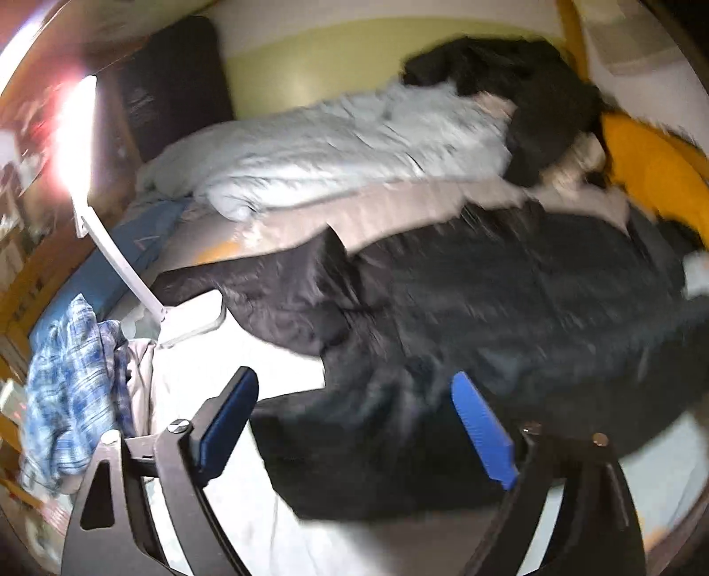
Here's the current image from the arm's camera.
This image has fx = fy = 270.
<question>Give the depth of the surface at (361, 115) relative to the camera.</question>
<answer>Roughly 30.5 inches</answer>
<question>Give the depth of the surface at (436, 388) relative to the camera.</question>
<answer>Roughly 9.1 inches</answer>
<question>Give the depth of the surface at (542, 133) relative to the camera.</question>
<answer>Roughly 17.9 inches</answer>
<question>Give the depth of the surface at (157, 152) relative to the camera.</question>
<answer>Roughly 32.0 inches</answer>
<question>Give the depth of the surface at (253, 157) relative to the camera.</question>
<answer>Roughly 26.6 inches</answer>
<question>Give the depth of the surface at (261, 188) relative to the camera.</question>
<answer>Roughly 24.5 inches</answer>
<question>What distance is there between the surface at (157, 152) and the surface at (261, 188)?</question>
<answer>Roughly 28.0 inches</answer>
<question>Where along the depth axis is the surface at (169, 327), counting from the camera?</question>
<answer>Roughly 14.3 inches</answer>
